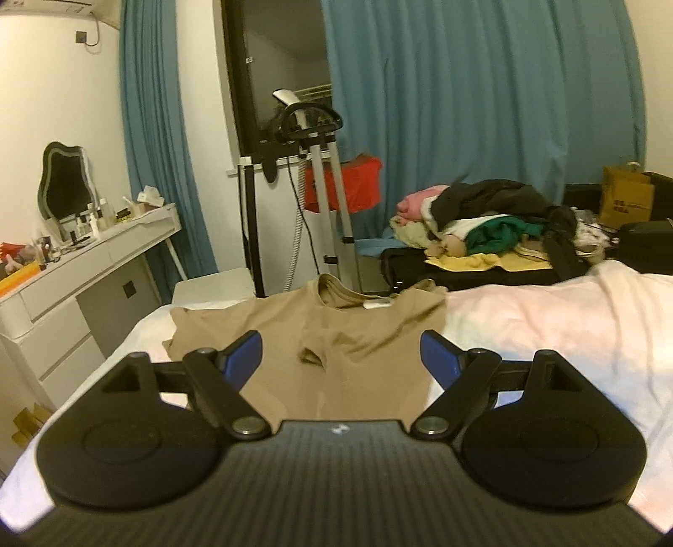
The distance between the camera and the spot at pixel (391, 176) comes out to 142 cm.
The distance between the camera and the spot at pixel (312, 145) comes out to 94 cm.
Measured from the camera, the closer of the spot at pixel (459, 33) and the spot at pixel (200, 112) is the spot at pixel (459, 33).
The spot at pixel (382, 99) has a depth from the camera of 127 cm.
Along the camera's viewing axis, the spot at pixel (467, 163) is 131 cm out.
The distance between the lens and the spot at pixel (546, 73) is 101 cm.
